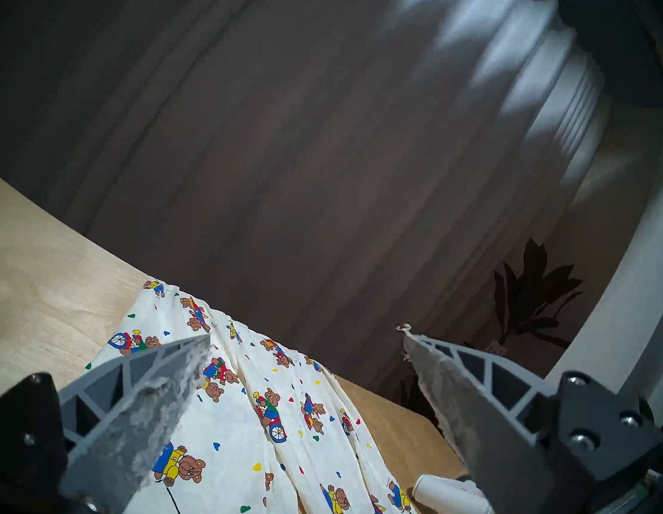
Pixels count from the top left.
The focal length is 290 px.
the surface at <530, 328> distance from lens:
120.9 centimetres
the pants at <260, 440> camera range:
29.1 centimetres
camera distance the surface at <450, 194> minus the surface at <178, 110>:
39.1 centimetres
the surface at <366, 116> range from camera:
109.8 centimetres
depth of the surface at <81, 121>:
76.9 centimetres
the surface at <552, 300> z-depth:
115.6 centimetres
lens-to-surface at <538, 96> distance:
130.2 centimetres
